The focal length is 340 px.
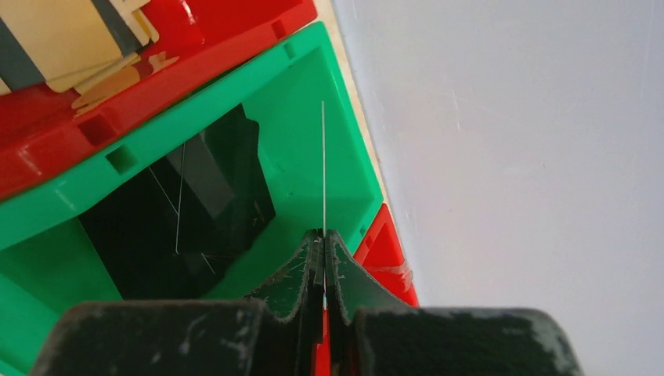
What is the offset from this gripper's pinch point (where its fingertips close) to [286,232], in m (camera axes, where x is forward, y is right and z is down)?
(0.080, -0.027, 0.008)

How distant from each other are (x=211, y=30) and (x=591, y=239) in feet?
1.294

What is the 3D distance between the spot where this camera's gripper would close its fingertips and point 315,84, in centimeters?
8.7

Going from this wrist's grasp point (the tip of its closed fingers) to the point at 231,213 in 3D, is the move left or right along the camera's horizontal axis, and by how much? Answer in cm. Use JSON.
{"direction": "left", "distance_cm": 5.9}

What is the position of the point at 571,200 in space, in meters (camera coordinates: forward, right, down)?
(0.332, 0.237, 0.010)

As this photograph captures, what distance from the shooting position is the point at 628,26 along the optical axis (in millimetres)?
243

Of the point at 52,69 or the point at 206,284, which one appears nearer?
the point at 52,69

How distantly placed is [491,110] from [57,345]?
35.5 cm

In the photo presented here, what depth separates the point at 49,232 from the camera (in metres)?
0.139

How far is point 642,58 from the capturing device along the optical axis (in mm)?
249

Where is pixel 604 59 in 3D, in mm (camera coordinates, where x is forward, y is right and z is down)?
(260, 211, -101)

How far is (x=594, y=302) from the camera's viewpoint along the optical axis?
0.382 m

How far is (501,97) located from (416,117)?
0.086 meters

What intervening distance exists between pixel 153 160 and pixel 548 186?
35.9cm

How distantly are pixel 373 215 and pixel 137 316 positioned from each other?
0.192 meters

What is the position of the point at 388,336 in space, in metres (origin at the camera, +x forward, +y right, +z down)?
(0.032, 0.005, 0.014)

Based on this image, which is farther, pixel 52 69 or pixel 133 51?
pixel 133 51

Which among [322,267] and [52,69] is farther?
[52,69]

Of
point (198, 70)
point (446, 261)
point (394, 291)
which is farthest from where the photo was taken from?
point (446, 261)

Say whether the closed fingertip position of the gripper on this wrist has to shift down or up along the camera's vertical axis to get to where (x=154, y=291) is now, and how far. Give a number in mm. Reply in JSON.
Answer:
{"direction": "down", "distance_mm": 32}

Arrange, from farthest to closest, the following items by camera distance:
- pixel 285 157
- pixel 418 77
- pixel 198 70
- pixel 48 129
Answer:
pixel 418 77
pixel 285 157
pixel 198 70
pixel 48 129

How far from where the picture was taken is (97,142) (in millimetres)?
91

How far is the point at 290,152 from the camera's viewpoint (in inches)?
9.08

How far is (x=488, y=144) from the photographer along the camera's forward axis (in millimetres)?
344

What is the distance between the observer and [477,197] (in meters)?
0.385

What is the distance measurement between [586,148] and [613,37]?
0.093 metres

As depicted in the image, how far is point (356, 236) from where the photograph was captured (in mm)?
204
